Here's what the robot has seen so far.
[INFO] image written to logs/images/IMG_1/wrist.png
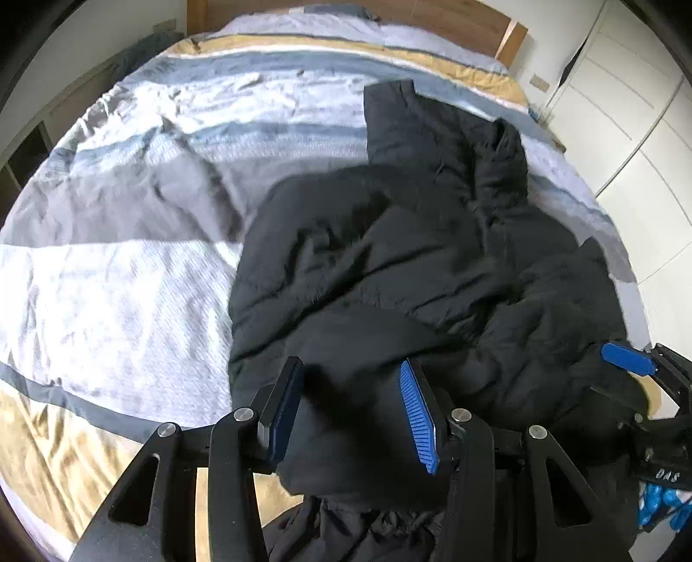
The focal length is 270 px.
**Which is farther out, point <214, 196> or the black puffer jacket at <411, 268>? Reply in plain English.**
In terms of distance to the camera, between point <214, 196> and the black puffer jacket at <411, 268> the larger belongs to point <214, 196>.

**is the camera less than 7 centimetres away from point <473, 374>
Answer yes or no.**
no

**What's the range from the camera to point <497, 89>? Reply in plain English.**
Point <497, 89> lies at roughly 82.4 centimetres from the camera.

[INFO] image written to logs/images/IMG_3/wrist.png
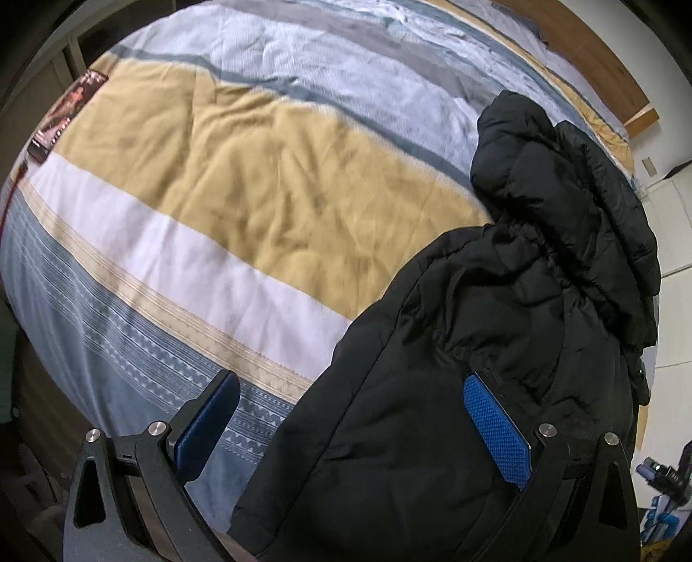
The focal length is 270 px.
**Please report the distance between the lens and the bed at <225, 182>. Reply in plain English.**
The distance between the lens and the bed at <225, 182> is 18.7 centimetres.

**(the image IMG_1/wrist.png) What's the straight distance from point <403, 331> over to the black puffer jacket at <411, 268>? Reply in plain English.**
The distance of point <403, 331> from the black puffer jacket at <411, 268> is about 4.1 centimetres.

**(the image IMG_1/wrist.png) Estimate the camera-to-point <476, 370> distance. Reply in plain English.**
Looking through the camera, point <476, 370> is about 13.2 centimetres away.

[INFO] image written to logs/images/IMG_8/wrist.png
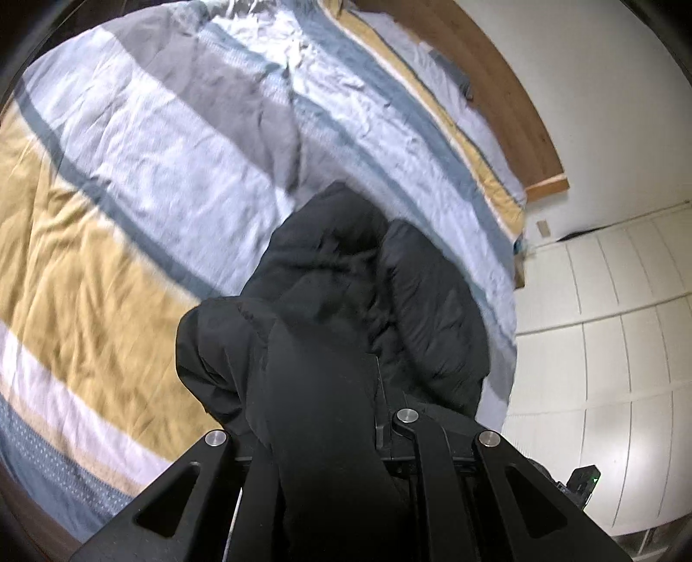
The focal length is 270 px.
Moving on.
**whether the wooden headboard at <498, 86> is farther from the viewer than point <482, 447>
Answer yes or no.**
yes

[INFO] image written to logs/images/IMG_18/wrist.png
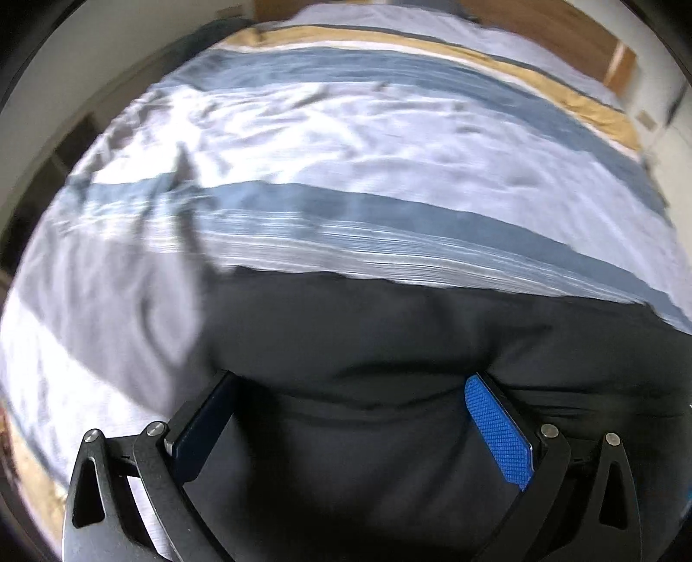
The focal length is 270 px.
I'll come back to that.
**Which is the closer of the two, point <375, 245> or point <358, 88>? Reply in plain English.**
In the comparison between point <375, 245> and point <358, 88>, the closer to the camera is point <375, 245>.

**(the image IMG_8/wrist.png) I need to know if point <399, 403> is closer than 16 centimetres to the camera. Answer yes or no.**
yes

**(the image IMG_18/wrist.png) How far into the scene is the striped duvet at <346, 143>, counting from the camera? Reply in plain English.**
The range from the camera to the striped duvet at <346, 143> is 29.8 centimetres.

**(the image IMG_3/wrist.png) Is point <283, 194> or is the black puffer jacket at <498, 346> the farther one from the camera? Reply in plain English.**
From the camera's viewpoint, the farther of point <283, 194> and the black puffer jacket at <498, 346> is point <283, 194>.

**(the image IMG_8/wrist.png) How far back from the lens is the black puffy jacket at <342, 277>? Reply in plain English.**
The distance from the camera to the black puffy jacket at <342, 277> is 30.3 centimetres.

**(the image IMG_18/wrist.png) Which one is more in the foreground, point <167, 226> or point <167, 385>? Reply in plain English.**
Of point <167, 226> and point <167, 385>, the one in front from the camera's view is point <167, 385>.

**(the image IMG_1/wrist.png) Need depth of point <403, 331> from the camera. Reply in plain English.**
From where the picture was taken, point <403, 331> is about 13.7 centimetres away.

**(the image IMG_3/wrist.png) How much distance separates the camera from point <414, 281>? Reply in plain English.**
Measured from the camera, point <414, 281> is 15.5 centimetres away.

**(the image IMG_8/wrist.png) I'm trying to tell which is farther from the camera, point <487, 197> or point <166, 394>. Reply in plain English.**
From the camera's viewpoint, the farther of point <487, 197> and point <166, 394> is point <487, 197>.

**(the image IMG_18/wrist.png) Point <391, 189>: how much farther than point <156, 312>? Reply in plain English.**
The distance from the camera to point <391, 189> exceeds that to point <156, 312> by 6.5 centimetres.

